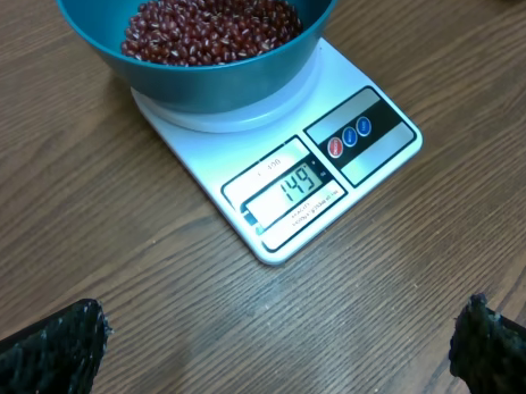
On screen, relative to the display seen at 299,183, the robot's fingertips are lower.
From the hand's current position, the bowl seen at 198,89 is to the left.
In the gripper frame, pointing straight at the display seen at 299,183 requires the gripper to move down.
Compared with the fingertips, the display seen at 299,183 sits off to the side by 0.9 centimeters right.
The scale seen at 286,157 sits 16.9 centimeters from the gripper's fingertips.
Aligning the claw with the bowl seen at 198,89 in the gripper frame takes 4.7 centimeters left and 3.4 centimeters up.
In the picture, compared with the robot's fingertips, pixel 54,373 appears lower.
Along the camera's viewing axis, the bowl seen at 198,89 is 19.7 centimeters out.
